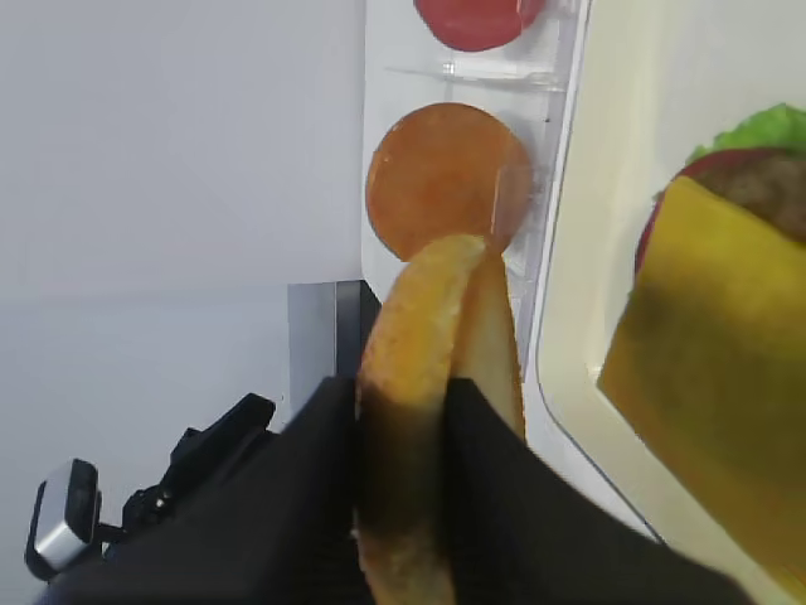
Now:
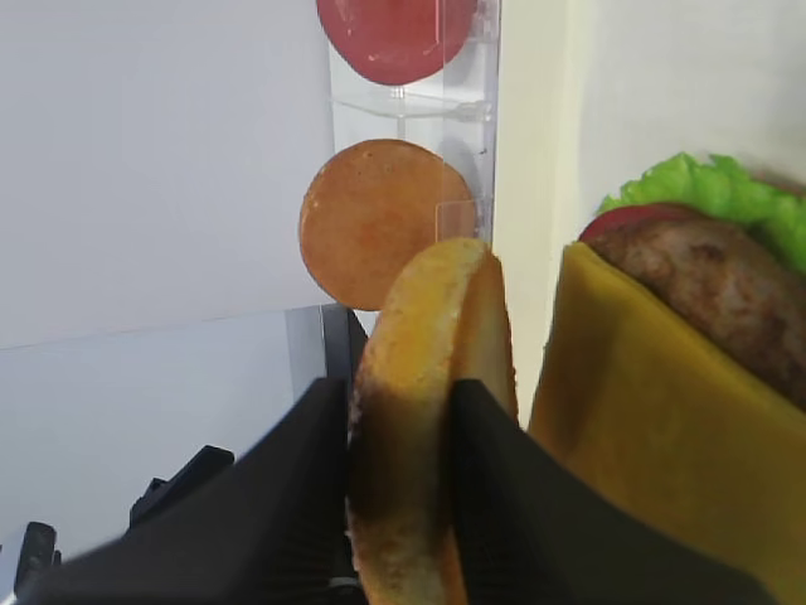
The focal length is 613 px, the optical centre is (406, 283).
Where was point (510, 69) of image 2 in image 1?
[596, 36]
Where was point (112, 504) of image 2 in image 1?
[105, 470]
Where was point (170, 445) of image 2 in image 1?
[167, 415]
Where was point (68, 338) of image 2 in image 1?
[89, 293]
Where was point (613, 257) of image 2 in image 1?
[719, 188]
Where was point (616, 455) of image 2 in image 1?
[705, 367]
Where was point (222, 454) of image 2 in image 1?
[264, 403]
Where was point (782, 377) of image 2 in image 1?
out of view
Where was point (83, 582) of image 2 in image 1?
on the gripper
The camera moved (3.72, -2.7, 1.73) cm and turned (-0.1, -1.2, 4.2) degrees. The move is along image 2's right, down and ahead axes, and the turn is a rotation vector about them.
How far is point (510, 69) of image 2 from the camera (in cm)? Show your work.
Same point in image 1: (596, 36)
Lens distortion: small
With the camera's turn undone = (596, 36) rotated by (0.1, 1.2, -4.2) degrees = (591, 19)
Shift in x = 591 − 510 = 81 px
Pixels from centre = 591 − 406 = 185 px
Depth = (focal length × move right − pixels from centre × move ahead) / shift = (613 × 3.72 − 185 × 1.73) / 81 = (2280.36 − 320.05) / 81 = 1960.31 / 81 = 24.2 cm
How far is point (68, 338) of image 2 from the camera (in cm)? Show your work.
Same point in image 1: (89, 293)
Lens distortion: small
With the camera's turn undone = (89, 293) rotated by (0.1, 1.2, -4.2) degrees = (107, 314)
Shift in x = 107 − 68 = 39 px
Pixels from centre = 107 − 406 = -299 px
Depth = (focal length × move right − pixels from centre × move ahead) / shift = (613 × 3.72 − (-299) × 1.73) / 39 = (2280.36 − (-517.27)) / 39 = 2797.63 / 39 = 71.7 cm
